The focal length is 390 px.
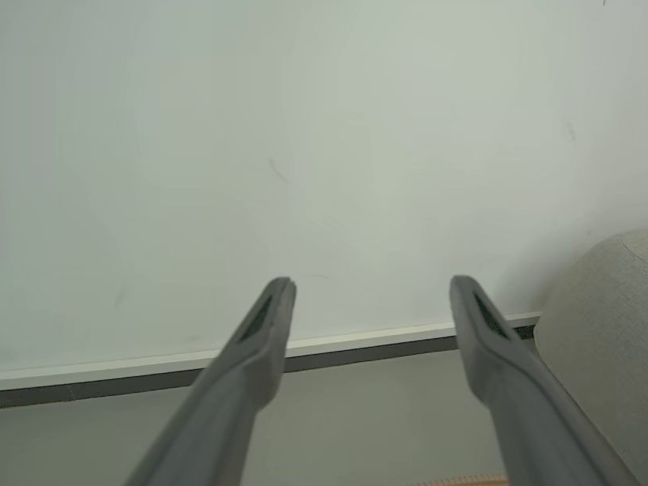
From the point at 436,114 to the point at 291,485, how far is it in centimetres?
53.6

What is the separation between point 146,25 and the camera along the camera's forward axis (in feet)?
1.293

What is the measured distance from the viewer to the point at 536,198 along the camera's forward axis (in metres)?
0.595

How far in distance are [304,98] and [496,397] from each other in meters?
0.432

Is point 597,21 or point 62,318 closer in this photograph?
point 597,21

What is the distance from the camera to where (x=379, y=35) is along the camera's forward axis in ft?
1.424

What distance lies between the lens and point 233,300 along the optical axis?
1.917 ft

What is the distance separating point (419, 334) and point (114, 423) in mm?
509

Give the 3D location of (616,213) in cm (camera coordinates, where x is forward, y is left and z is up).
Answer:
(64.5, -53.2, 5.5)

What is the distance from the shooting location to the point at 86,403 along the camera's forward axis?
61.5 cm

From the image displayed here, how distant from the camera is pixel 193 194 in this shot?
1.607 feet

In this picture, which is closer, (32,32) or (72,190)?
(32,32)

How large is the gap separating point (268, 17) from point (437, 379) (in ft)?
2.020

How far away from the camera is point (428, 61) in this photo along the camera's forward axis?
1.499 feet

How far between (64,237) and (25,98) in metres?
0.160

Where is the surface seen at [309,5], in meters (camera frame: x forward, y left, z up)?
(0.409, 0.014, 0.247)

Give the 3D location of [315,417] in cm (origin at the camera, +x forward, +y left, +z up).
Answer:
(61.0, 1.3, -28.0)

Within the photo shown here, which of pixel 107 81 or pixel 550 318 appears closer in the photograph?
pixel 107 81

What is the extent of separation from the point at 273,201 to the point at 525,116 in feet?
1.202

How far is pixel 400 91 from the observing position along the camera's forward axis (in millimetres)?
470

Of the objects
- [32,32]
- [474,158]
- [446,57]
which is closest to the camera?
[32,32]

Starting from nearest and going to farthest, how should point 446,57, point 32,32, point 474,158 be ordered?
1. point 32,32
2. point 446,57
3. point 474,158

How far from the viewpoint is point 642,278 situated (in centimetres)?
44.3
